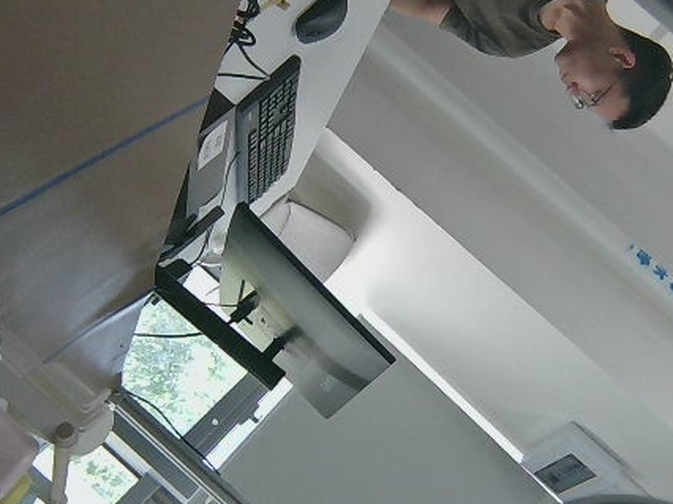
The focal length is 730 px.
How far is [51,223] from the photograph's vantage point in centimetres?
72.6

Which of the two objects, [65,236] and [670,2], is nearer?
[670,2]

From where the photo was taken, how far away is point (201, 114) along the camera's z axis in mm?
817

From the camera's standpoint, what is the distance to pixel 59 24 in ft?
1.72

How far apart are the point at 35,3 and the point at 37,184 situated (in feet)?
0.66

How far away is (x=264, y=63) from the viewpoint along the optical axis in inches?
45.19

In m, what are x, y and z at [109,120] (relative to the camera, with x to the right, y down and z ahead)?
(-0.201, -0.116, 0.673)

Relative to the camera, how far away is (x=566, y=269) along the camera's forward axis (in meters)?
2.45

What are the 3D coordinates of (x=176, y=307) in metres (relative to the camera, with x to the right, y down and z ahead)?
(-0.267, 0.093, 1.249)

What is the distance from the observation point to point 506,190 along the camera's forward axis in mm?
2534

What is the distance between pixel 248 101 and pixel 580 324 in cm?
158.0

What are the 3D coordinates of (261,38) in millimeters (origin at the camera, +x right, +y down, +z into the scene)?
(-107, -307, 1078)

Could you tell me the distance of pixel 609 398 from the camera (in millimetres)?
2357

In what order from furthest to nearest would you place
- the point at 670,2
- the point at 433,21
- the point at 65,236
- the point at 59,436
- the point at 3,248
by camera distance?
the point at 433,21, the point at 65,236, the point at 3,248, the point at 59,436, the point at 670,2

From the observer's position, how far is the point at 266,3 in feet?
3.25

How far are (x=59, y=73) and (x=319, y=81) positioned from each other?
900 millimetres

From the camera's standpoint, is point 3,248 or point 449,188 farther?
point 449,188

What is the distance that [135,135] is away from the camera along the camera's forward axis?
28.80 inches

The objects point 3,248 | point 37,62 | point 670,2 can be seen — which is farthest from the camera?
point 3,248

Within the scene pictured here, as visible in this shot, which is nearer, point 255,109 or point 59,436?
point 59,436

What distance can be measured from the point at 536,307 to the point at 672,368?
1.700 ft

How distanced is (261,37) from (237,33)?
0.841 ft

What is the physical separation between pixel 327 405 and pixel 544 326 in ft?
3.98
